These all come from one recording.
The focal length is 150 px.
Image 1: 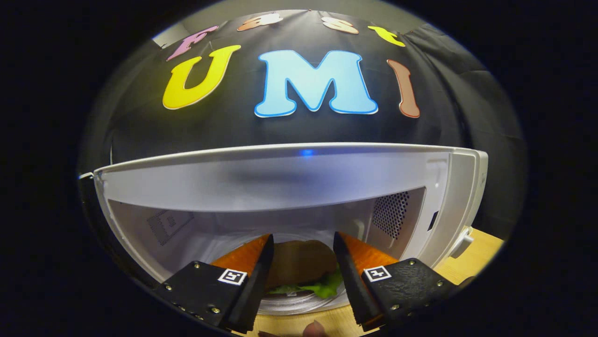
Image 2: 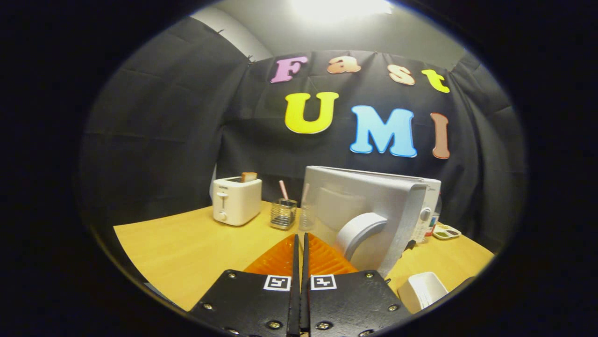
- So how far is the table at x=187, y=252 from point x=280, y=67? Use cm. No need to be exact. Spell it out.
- one hundred thirty-one centimetres
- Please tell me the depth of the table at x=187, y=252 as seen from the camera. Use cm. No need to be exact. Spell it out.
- twenty-three centimetres
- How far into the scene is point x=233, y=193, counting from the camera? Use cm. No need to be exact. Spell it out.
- forty-five centimetres
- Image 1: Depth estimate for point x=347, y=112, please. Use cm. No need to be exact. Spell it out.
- thirty-eight centimetres
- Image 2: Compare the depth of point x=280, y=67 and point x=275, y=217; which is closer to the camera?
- point x=275, y=217
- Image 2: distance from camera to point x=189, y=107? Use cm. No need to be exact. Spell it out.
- sixty-three centimetres
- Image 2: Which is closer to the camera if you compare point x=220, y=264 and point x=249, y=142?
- point x=220, y=264
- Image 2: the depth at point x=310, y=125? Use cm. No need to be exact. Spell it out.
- seventy-seven centimetres
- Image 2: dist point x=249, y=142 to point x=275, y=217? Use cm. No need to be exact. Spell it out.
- sixty centimetres
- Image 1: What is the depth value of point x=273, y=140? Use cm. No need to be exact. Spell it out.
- thirty-eight centimetres
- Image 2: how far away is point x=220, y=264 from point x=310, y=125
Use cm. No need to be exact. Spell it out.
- seventy-eight centimetres
